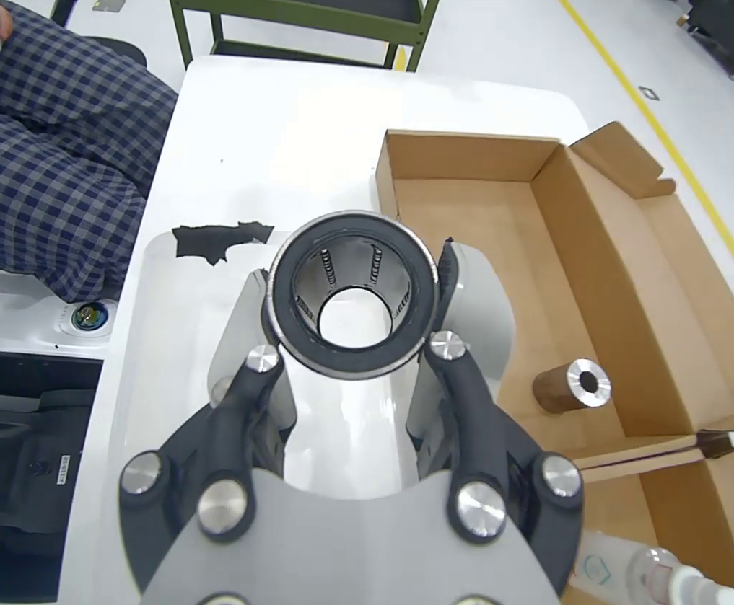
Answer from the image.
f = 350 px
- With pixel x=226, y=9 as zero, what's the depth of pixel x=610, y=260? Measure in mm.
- roughly -425 mm
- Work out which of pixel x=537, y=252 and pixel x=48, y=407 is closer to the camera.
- pixel x=537, y=252
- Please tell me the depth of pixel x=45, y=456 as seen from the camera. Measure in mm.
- roughly 507 mm
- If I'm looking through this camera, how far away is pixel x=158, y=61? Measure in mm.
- roughly 1178 mm
